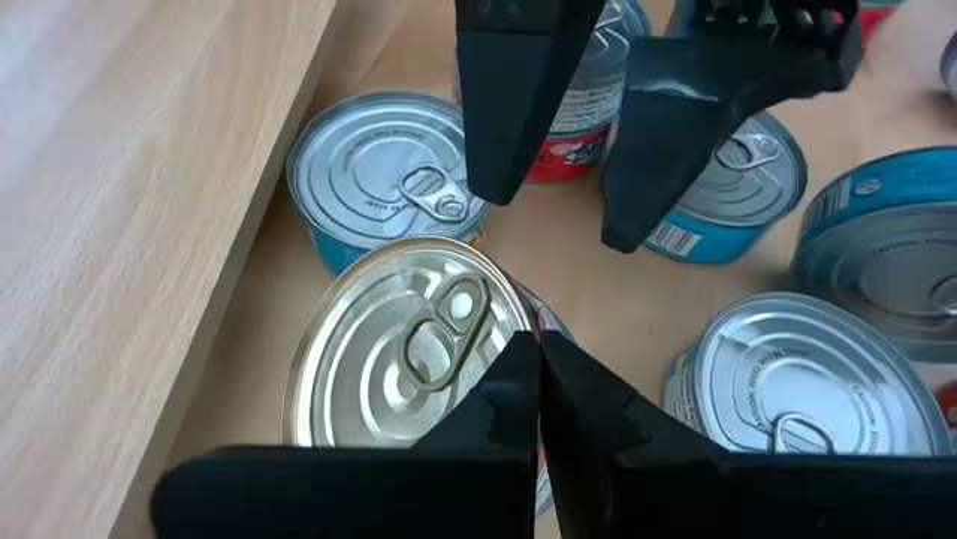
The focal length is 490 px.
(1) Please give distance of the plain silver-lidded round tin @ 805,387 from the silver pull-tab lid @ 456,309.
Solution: Approx. 5.1 inches.
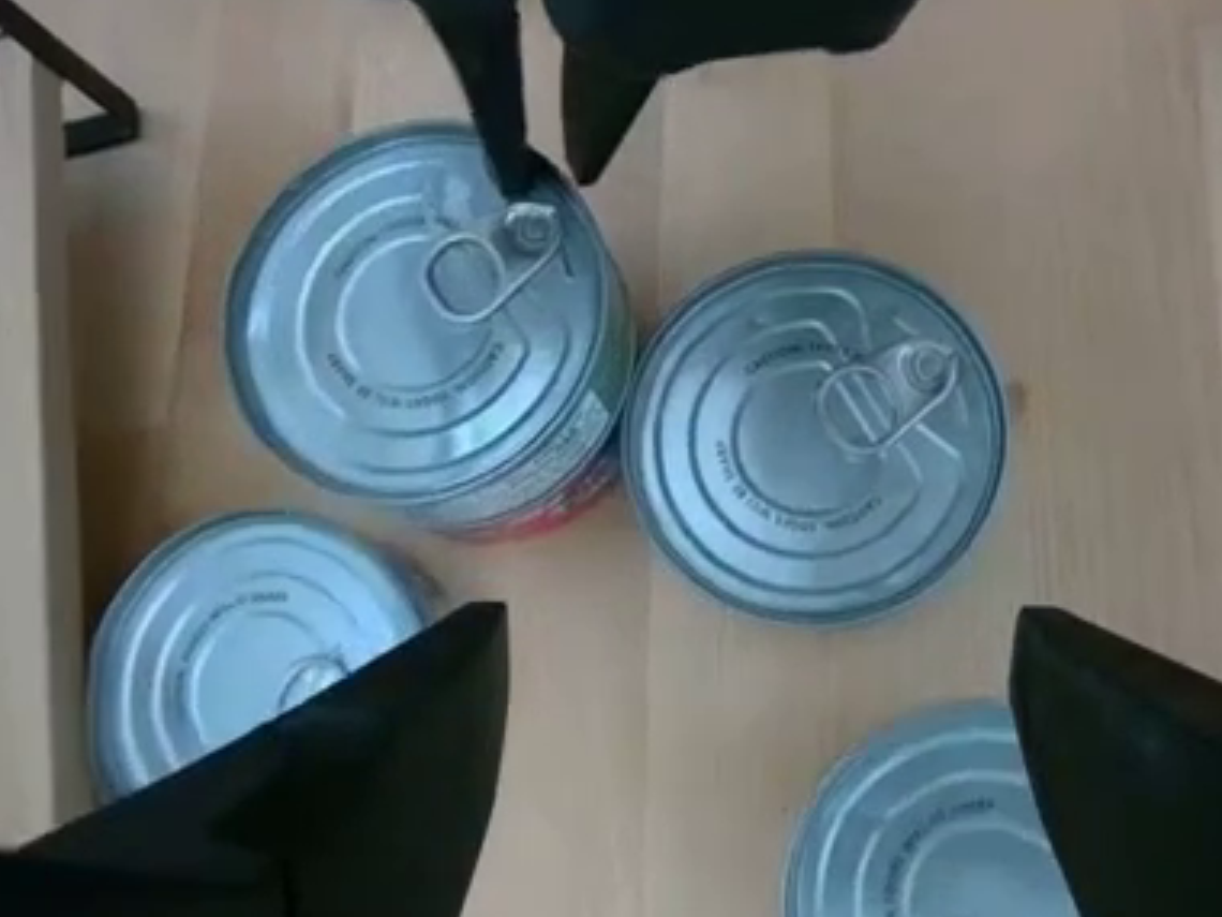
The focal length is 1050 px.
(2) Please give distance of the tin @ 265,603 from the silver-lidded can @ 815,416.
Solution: Approx. 5.4 inches.
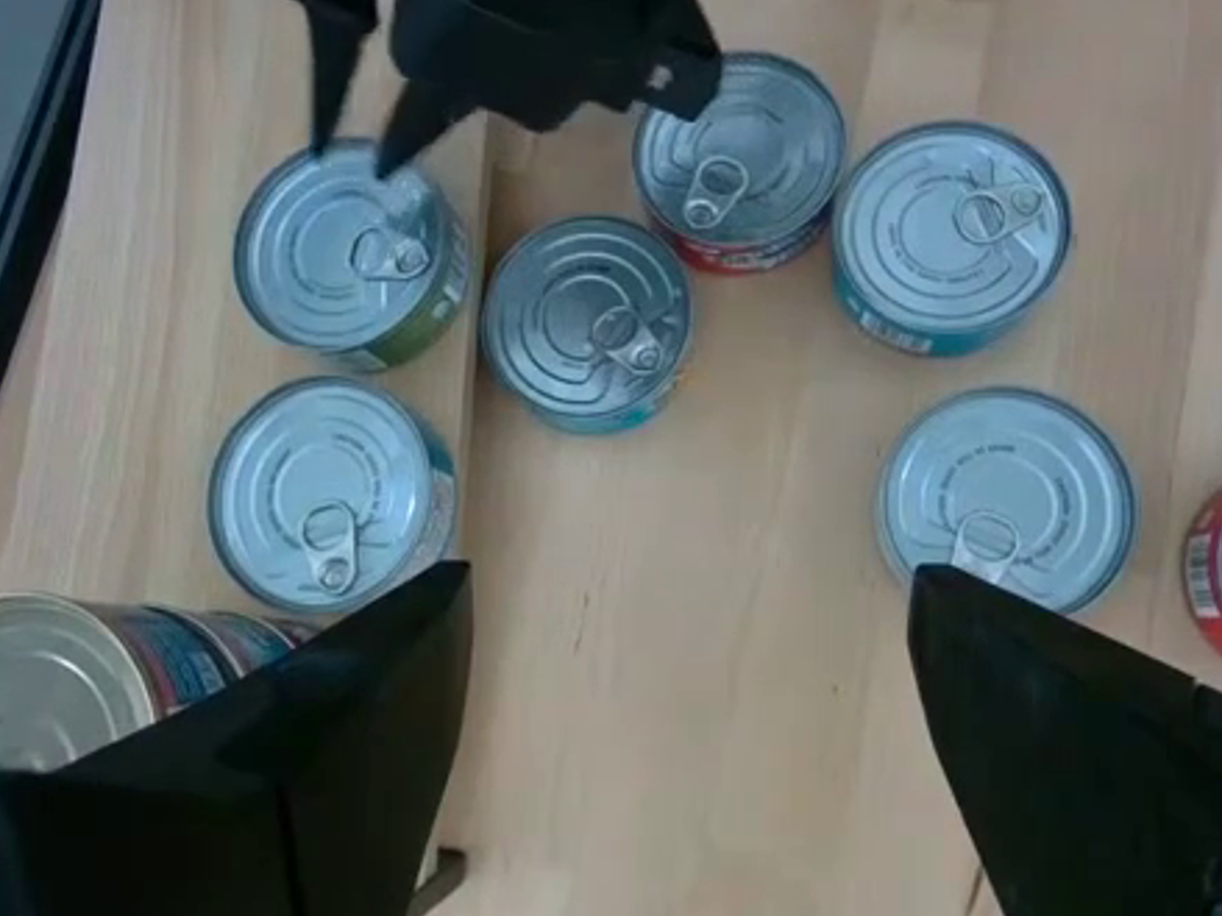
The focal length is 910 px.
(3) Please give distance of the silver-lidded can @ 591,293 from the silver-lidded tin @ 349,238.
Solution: Approx. 3.8 inches.
